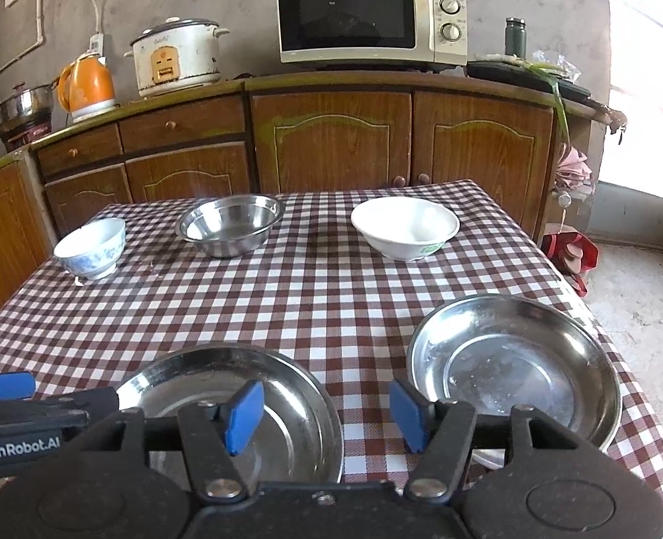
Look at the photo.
Is it point (103,469) or point (525,198) that's farther from the camera? Answer: The more distant is point (525,198).
Based on this photo, what's the distance between point (525,198) and point (103,469) (mm)? Answer: Looks like 967 millimetres.
Check whether point (311,6) lies at a greater depth than point (223,188). (yes/no) Answer: No.
How far is point (474,176) from me, looking through this camera (mm)? Answer: Depth: 796 millimetres.
